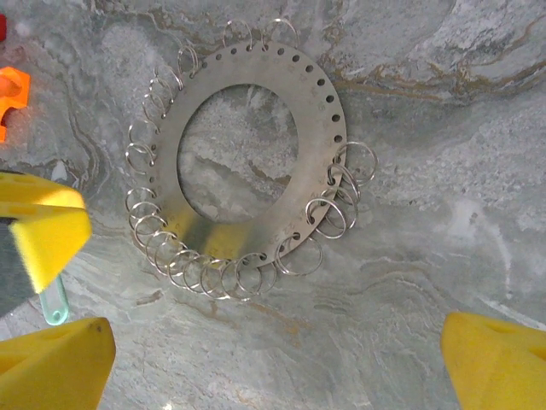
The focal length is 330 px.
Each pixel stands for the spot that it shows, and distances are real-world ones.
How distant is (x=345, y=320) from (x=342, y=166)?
0.08m

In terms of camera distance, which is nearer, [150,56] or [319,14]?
[319,14]

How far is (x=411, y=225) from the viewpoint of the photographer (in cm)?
15.6

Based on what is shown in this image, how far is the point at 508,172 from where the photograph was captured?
0.14 meters

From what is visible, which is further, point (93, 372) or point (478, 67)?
point (478, 67)

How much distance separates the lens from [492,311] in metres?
0.14

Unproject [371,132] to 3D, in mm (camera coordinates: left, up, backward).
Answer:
(-50, 37, -170)

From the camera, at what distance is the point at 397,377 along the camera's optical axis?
0.495 ft

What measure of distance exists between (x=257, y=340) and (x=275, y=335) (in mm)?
12

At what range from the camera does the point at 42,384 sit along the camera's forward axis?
0.07 m

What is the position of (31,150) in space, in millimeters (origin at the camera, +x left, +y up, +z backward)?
(224, 51, -305)

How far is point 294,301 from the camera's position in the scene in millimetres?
177

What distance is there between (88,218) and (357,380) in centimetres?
15.5

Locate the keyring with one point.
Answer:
(317,166)

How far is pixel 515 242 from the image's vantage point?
13.8cm

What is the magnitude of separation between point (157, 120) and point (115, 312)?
13.9 cm

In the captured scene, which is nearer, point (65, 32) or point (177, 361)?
point (177, 361)

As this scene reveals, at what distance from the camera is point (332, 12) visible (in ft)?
0.62
